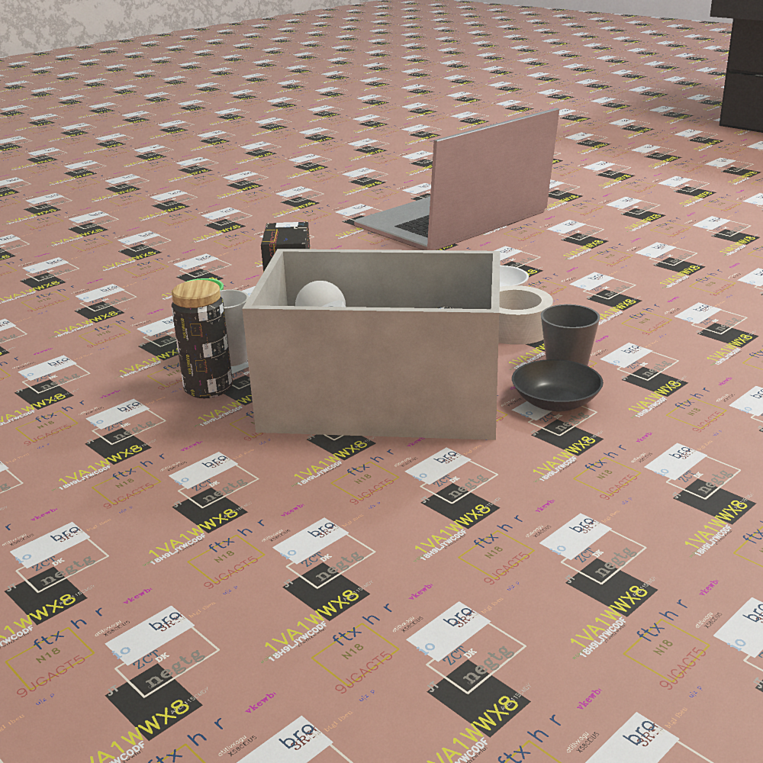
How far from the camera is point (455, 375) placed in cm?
114.0

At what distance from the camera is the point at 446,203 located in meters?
1.726

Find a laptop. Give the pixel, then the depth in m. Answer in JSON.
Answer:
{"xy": [477, 184], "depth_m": 1.759}

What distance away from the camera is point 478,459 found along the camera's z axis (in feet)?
3.735

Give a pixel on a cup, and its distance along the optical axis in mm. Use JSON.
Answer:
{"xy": [569, 338], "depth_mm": 1279}

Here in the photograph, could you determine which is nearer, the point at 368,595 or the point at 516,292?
the point at 368,595

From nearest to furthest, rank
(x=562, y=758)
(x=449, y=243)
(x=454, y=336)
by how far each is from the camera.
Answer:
(x=562, y=758), (x=454, y=336), (x=449, y=243)

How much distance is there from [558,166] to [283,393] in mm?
1277

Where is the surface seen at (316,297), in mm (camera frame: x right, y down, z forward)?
(-84, -107, 1237)

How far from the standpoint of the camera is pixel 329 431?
1197 millimetres

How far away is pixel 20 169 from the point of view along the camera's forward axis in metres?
2.352

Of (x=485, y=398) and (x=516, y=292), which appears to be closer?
(x=485, y=398)

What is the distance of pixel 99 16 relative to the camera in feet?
13.479

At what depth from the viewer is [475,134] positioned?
5.577 feet

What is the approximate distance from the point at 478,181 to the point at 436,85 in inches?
57.61

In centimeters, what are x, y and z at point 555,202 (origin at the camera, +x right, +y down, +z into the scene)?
(36.0, -37.0, 198.9)

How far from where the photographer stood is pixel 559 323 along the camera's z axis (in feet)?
4.409

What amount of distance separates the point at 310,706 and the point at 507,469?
40.8 cm

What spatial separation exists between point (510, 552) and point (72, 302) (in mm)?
946
